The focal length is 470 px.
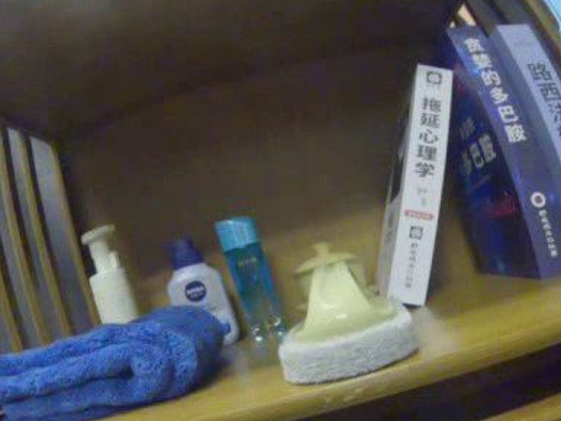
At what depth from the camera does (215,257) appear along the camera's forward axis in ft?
1.890

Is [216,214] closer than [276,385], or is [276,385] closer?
[276,385]

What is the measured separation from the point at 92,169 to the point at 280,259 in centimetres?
29.1

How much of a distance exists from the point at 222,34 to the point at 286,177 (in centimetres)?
21.9

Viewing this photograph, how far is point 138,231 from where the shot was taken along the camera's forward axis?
0.591m

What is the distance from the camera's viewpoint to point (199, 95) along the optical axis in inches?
24.53

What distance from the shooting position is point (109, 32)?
1.402 feet

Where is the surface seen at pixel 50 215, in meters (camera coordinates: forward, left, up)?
(0.569, 0.295, 0.010)

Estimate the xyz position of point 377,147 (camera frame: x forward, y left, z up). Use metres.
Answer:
(0.594, -0.119, 0.096)

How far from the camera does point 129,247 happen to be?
0.588m

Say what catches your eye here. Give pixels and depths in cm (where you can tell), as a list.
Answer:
- countertop (535,311)
- small white bottle (197,288): 50.2 cm
- pale scrub brush (344,325): 22.2 cm
- white pump bottle (109,276): 50.3 cm
- folded blue towel (96,372): 25.9 cm

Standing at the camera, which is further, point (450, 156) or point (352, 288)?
point (450, 156)

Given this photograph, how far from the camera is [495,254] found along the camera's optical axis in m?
0.442

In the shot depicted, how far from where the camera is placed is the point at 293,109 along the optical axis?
0.611m

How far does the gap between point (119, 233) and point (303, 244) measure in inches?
9.28

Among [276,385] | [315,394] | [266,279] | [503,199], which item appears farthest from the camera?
[266,279]

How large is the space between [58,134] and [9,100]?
0.140 m

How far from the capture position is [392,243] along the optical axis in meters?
0.422
